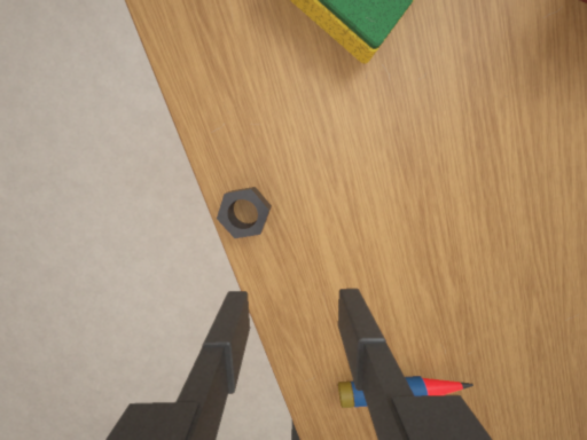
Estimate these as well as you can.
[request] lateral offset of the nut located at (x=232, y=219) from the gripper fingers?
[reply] Best guess: 43 mm to the left.
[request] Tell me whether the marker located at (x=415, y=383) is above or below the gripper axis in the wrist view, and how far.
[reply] Around 109 mm down, I think.
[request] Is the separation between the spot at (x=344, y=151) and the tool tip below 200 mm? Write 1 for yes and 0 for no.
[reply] 1
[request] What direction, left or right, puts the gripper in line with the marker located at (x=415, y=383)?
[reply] Should be right.
